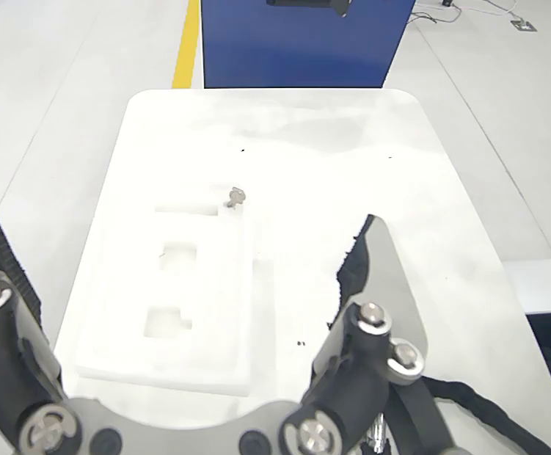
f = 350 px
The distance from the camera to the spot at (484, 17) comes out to 234.5 centimeters.
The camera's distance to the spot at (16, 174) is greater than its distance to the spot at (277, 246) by 71.8 centimeters.
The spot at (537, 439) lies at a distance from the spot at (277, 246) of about 34.3 centimeters.
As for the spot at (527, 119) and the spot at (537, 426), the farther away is the spot at (527, 119).
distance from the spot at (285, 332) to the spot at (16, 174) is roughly 138.6 centimeters
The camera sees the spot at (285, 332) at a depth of 46.5 centimeters.
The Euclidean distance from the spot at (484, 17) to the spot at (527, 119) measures 96.1 centimeters.
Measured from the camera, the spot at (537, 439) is 41.5 centimeters away.
